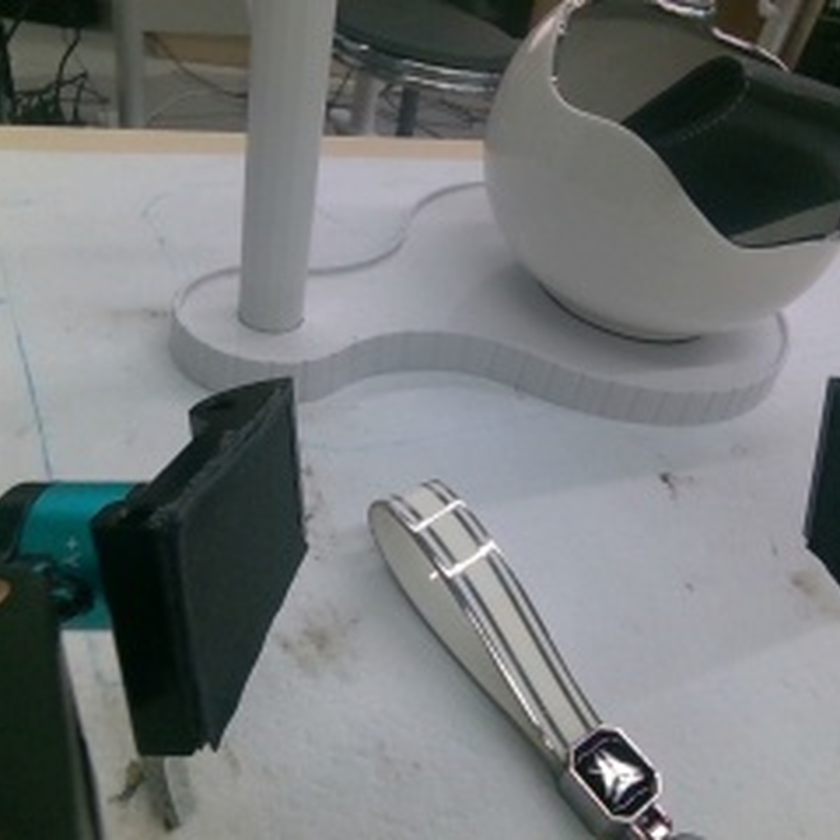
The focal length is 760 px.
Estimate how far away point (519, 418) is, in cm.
25.5
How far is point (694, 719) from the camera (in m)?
0.18
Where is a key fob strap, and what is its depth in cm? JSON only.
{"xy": [491, 586], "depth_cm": 17.4}
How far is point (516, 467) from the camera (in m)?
0.24
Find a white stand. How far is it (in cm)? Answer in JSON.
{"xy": [484, 341], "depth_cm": 26.3}
